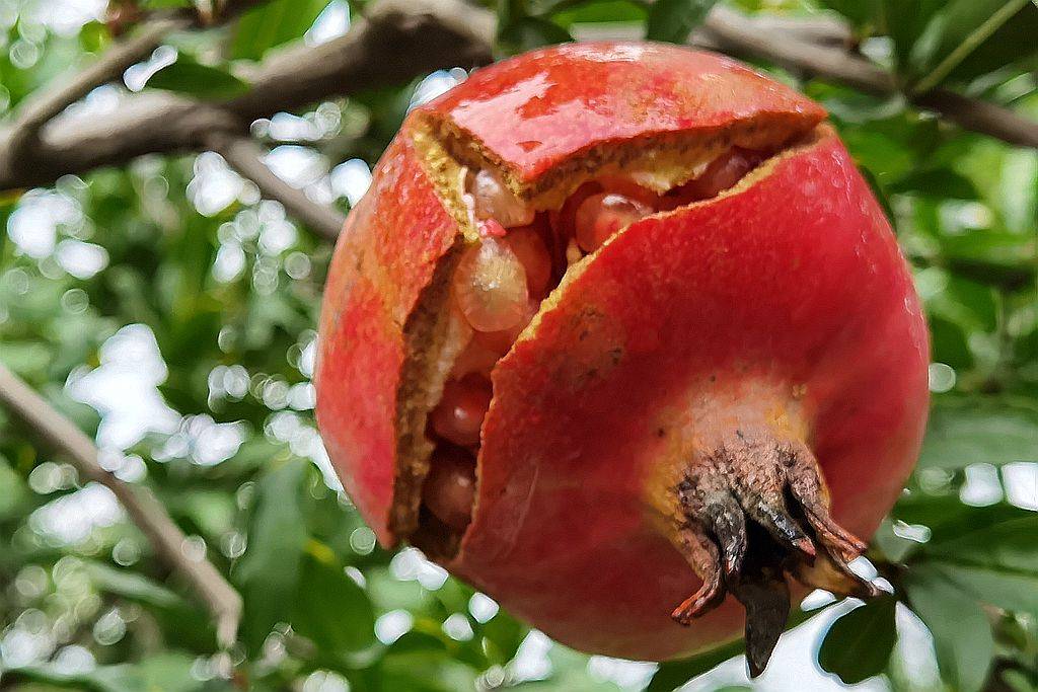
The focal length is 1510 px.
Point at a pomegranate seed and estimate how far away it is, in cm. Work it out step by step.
Pixel: (491, 287)
Endpoints: (486, 238), (495, 331)
Size in the image = √((495 − 486)² + (331 − 238)²) = 93 px
Actual size ≈ 1.3 cm
Distance = focal length × actual size / size in the image = 1510 × 1.3 / 93 = 21.1 cm
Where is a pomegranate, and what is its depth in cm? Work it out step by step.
Pixel: (621, 349)
Endpoints: (425, 110), (839, 593)
Size in the image = √((839 − 425)² + (593 − 110)²) = 636 px
Actual size ≈ 8.9 cm
Distance = focal length × actual size / size in the image = 1510 × 8.9 / 636 = 21.1 cm
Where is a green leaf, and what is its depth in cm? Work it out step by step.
Pixel: (272, 552)
Endpoints: (255, 649), (289, 463)
Size in the image = √((289 − 255)² + (649 − 463)²) = 189 px
Actual size ≈ 3.9 cm
Distance = focal length × actual size / size in the image = 1510 × 3.9 / 189 = 31.2 cm
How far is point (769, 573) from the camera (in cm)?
20.2
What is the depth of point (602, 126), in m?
0.208
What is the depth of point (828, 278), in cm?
20.7
